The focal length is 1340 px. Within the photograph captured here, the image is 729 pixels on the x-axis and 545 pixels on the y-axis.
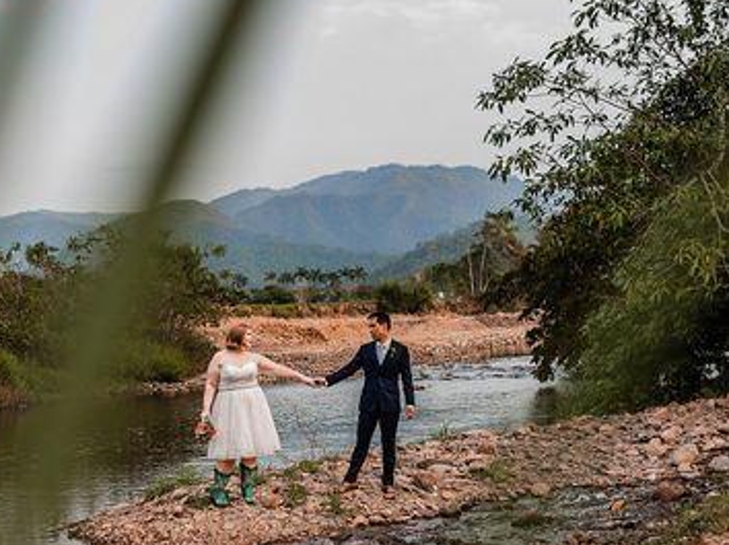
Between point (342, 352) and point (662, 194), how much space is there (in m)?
40.7

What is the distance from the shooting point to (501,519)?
1287 cm

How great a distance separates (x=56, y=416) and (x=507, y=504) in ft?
44.2

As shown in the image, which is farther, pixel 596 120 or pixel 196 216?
pixel 596 120

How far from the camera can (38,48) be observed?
0.46 m

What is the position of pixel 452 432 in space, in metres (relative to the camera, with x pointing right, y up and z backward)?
(1.28, -2.36, -19.57)

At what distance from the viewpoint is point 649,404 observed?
1941cm

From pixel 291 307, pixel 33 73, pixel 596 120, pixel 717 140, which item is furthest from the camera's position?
pixel 291 307

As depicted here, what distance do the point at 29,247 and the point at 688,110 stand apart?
14674mm

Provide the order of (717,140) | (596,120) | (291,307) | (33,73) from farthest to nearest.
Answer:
(291,307), (596,120), (717,140), (33,73)

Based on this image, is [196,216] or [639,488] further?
[639,488]

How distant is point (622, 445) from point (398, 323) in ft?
169

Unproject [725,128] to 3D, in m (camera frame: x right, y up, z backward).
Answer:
(3.21, 1.28, -12.06)

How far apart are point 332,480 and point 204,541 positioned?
2273 mm

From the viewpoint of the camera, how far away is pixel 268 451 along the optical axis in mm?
13111

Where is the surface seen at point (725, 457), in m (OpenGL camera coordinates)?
(3.90, -2.00, -14.42)

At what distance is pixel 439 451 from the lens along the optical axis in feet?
53.2

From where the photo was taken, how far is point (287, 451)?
1921 cm

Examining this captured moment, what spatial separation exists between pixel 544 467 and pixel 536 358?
11.5m

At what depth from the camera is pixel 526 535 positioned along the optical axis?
39.2 feet

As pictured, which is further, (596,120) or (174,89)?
(596,120)

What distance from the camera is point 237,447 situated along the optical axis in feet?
42.7

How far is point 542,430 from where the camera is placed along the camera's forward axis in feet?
56.3
